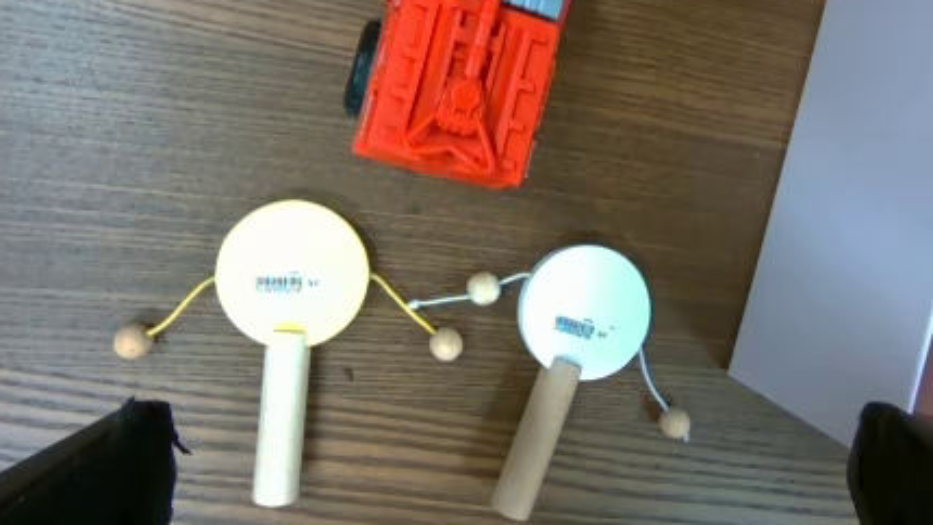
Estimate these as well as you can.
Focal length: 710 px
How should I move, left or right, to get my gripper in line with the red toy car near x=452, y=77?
left
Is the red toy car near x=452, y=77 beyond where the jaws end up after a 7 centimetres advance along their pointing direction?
Yep
